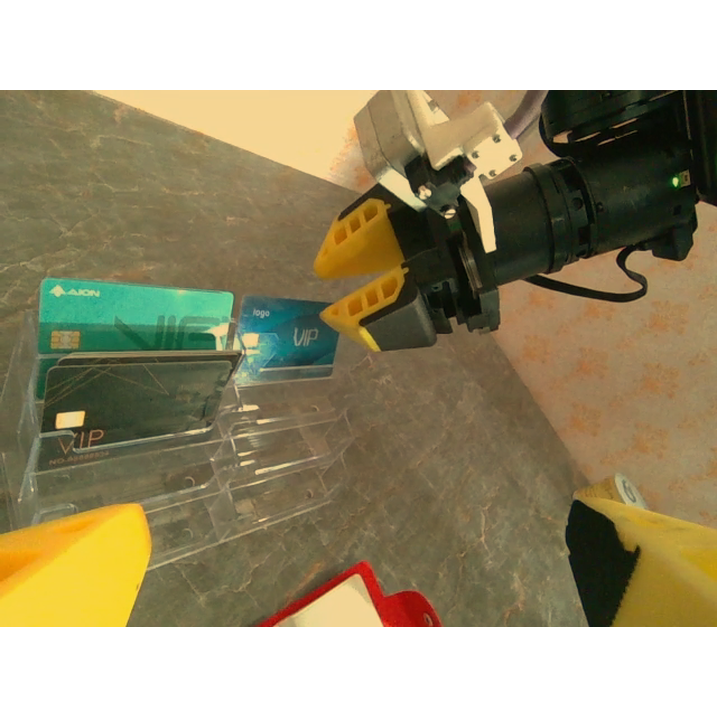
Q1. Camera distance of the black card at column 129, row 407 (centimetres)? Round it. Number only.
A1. 21

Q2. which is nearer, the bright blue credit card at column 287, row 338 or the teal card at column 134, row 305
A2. teal card

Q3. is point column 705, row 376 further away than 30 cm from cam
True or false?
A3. true

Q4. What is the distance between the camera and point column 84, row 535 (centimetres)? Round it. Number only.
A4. 8

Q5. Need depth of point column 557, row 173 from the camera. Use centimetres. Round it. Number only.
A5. 23

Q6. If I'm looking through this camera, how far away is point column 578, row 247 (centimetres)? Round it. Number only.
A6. 23

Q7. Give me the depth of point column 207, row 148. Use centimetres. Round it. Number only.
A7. 54

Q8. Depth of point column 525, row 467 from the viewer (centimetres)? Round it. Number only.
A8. 58

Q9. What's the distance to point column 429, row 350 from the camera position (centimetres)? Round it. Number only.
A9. 60

